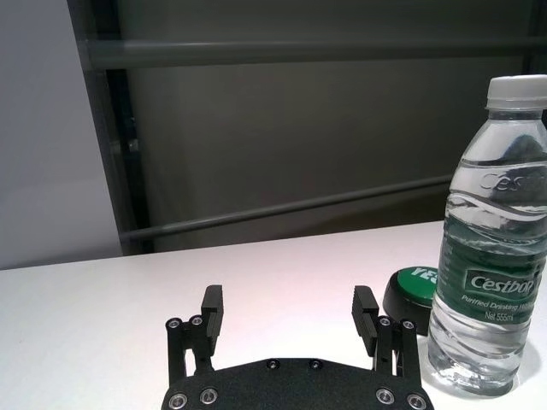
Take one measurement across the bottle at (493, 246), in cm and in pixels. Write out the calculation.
Real span: about 21.2 cm
Endpoints: (473, 391), (517, 76)
Span in pixels = sqrt((517 - 473)^2 + (391 - 76)^2) = 318 px
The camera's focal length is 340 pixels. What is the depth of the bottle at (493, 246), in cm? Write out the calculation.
Distance from the camera = focal length * real span / span in pixels = 340 * 21.2 / 318 = 22.7 cm
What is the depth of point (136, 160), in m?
0.838
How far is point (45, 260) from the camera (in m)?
0.490
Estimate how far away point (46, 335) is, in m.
0.321
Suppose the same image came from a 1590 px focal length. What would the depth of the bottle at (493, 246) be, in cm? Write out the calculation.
Distance from the camera = focal length * real span / span in pixels = 1590 * 21.2 / 318 = 106.0 cm
